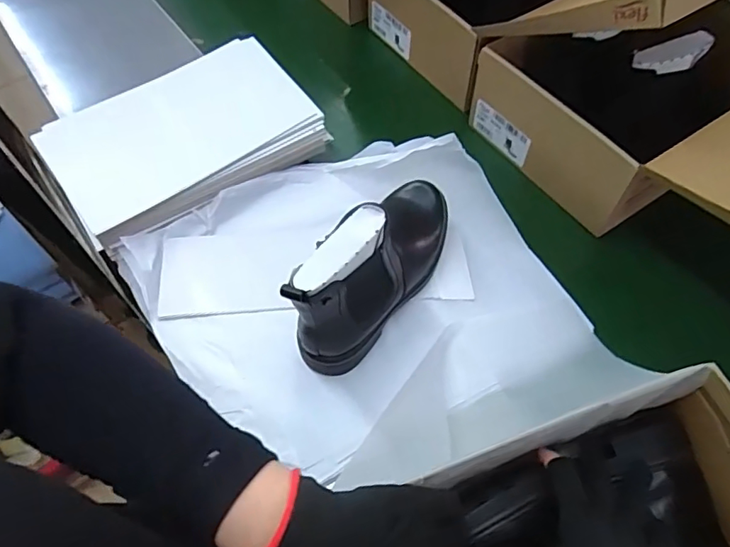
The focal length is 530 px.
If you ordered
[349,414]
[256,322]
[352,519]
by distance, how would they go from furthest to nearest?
1. [256,322]
2. [349,414]
3. [352,519]

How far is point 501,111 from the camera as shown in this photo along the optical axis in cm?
71.2

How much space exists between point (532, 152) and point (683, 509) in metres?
0.44

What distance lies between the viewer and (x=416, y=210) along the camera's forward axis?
60.1 centimetres

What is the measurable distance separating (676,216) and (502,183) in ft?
0.75

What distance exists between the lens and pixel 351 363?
53.7cm

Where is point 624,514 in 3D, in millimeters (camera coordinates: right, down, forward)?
(184, 170, 374)

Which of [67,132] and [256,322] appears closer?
[256,322]

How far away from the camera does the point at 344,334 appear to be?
1.643 ft

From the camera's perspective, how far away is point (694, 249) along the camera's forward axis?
0.62 meters

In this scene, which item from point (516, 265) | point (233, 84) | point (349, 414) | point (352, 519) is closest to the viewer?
point (352, 519)

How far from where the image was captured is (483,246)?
2.121 feet

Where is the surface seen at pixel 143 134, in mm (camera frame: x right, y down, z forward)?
(-300, -189, 716)

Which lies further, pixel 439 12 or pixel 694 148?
pixel 439 12

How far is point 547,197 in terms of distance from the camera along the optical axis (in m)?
0.71

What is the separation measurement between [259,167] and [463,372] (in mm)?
346

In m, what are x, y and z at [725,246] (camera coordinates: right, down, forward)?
(0.414, -0.031, 0.606)

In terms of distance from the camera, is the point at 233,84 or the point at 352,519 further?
the point at 233,84

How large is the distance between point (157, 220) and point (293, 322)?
205 mm

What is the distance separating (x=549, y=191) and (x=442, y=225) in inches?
7.47

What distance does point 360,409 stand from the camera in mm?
522

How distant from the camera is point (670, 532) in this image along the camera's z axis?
42.8 centimetres

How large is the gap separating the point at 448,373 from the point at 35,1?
151.0cm
